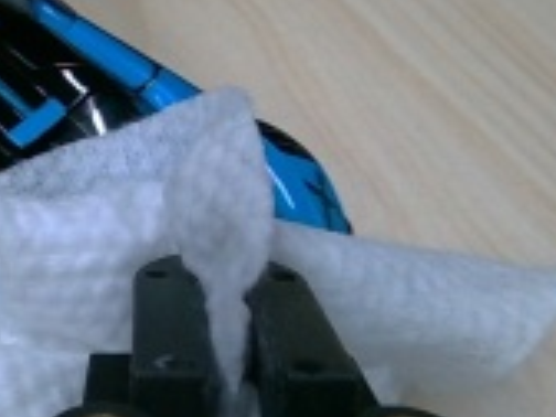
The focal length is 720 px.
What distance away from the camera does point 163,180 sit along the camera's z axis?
98 millimetres

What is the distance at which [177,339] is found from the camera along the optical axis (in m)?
0.076

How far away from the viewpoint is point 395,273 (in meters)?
0.104

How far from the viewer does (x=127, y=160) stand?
103mm

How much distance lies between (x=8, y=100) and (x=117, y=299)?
62 mm

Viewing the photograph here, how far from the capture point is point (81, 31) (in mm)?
149

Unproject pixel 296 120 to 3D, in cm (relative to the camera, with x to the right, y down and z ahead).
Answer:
(0.3, -2.0, 17.6)

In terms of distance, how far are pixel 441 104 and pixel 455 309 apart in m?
0.090

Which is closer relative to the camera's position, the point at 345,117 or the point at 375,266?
the point at 375,266

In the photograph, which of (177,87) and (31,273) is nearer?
(31,273)

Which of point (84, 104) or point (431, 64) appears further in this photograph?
point (431, 64)

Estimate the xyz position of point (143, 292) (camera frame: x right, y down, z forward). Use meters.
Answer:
(-0.016, 0.010, 0.086)

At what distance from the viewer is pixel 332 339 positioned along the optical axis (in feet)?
0.265

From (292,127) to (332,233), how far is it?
0.071m

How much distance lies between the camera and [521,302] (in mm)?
107

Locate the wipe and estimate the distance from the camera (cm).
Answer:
(104,246), 9.2 cm

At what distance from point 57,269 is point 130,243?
10mm

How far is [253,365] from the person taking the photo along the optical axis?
89 millimetres
